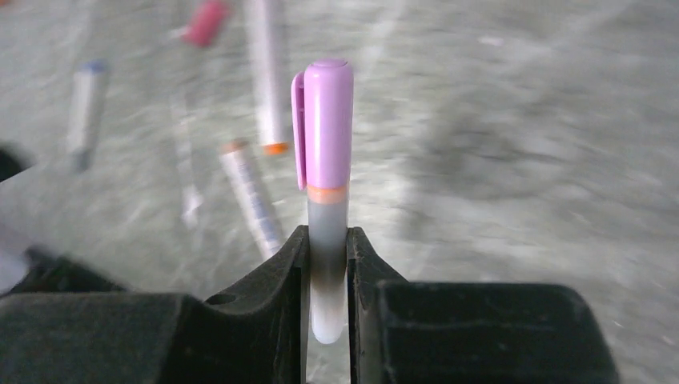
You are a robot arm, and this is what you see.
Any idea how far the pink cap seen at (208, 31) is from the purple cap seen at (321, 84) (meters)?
0.159 meters
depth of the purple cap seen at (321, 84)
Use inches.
4.0 inches
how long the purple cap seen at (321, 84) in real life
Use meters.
0.040 meters
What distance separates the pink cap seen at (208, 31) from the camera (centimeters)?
21.9 centimeters
